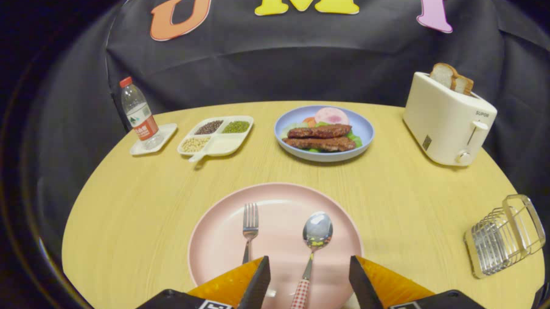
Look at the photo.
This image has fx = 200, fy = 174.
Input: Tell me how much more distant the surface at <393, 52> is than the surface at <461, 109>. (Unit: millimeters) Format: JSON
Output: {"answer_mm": 287}
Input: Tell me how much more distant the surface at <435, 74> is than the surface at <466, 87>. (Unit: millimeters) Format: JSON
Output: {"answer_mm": 69}
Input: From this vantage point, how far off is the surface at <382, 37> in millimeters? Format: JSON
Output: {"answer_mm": 472}
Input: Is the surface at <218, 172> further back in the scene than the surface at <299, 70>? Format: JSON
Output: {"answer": false}
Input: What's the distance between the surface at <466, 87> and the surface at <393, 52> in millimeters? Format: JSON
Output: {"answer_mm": 364}
